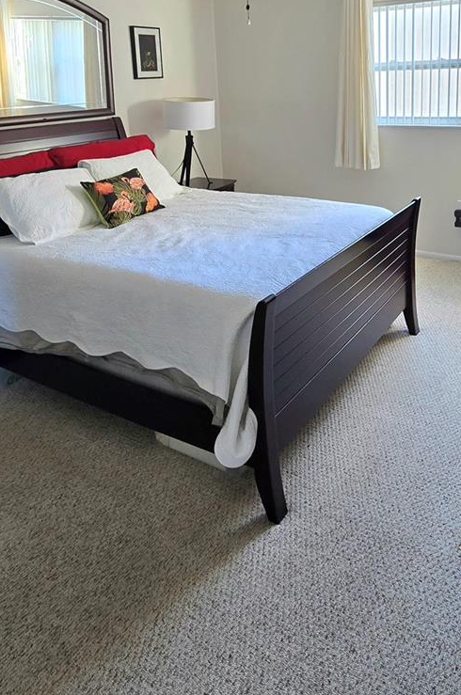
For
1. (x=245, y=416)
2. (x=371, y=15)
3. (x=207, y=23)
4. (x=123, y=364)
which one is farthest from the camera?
(x=207, y=23)

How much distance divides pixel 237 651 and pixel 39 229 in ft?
7.03

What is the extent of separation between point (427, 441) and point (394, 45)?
333cm

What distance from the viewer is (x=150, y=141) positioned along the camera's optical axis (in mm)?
4454

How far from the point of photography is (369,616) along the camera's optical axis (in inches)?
72.1

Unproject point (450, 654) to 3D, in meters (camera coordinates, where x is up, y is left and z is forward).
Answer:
(-0.82, -0.59, 1.70)

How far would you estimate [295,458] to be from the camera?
8.38 feet

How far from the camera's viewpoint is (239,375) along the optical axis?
210cm

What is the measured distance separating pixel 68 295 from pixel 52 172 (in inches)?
43.9

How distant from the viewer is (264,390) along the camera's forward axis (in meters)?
2.05

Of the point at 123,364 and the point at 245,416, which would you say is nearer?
the point at 245,416

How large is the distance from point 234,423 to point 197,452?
1.75ft

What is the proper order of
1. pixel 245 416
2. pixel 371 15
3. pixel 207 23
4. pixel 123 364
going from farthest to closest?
pixel 207 23
pixel 371 15
pixel 123 364
pixel 245 416

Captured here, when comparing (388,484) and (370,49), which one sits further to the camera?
(370,49)

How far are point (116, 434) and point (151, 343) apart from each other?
621 millimetres

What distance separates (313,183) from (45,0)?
247 cm

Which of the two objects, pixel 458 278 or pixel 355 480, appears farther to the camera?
pixel 458 278

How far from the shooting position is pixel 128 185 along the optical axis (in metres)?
3.50

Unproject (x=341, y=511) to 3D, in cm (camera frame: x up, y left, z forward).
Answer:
(-58, -40, 225)

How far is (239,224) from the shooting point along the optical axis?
10.4 ft

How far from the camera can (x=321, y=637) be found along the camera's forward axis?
178 centimetres

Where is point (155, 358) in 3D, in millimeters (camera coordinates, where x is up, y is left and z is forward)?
(-37, 281, 2362)

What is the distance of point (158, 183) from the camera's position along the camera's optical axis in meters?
3.91
